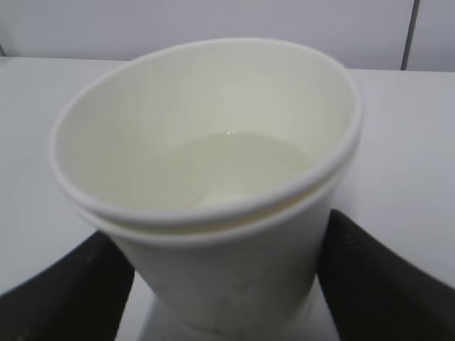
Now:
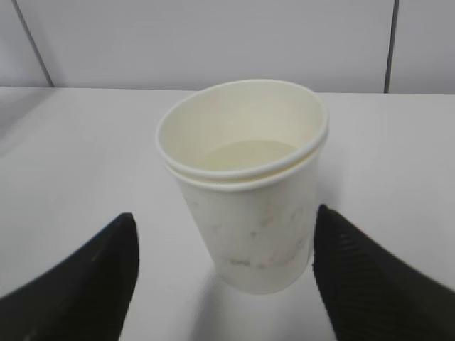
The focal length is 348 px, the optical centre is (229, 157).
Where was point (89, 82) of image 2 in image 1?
[45, 50]
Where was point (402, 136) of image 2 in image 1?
[429, 126]
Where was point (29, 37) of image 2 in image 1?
out of view
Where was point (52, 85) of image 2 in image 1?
[4, 54]
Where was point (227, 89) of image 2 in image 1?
[196, 54]
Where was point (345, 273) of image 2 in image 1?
on the gripper
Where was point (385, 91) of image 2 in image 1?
[403, 67]
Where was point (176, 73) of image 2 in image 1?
[148, 41]
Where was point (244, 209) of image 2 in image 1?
[211, 270]
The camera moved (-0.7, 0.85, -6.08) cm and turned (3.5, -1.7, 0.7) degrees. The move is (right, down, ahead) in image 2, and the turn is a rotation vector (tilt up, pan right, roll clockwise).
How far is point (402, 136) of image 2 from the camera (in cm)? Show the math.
In image 1: (429, 126)
Lens distortion: small
Without the rotation = (429, 126) rotated by (-3.5, 1.7, -0.7) degrees = (442, 144)
Parallax in x = 442 - 402 = 40 px
Pixels from centre = 442 - 229 = 213 px
Depth = (focal length × move right - pixels from centre × move ahead) / parallax = (348 × (-0.7) - 213 × (-6.08)) / 40 = (-243.6 - (-1295.04)) / 40 = 1051.44 / 40 = 26.3 cm
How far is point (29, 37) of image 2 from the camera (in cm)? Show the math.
In image 1: out of view, so can't triangulate
Depth by eye ≈ 43.7 cm
